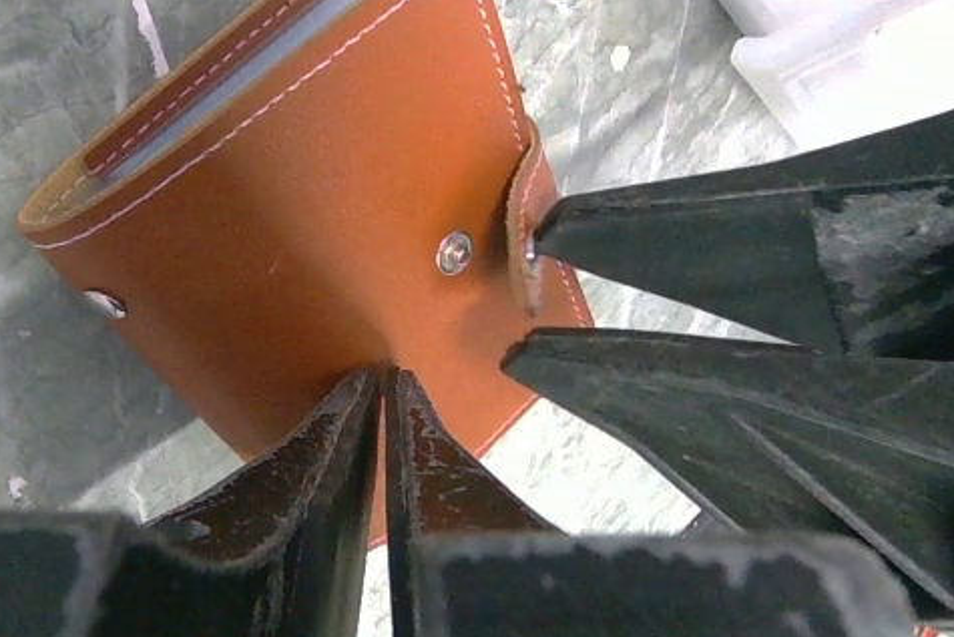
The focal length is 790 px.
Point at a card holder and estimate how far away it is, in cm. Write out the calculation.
Location: (336, 218)
Endpoints: (177, 389), (518, 99)
Span in pixels = √((518 - 177)² + (389 - 99)²) = 448 px
Physical span ≈ 7.8 cm
Depth = focal length · physical span / span in pixels = 790 · 7.8 / 448 = 13.8 cm
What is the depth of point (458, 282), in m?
0.151
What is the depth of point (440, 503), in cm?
8.3
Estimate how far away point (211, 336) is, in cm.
12.3
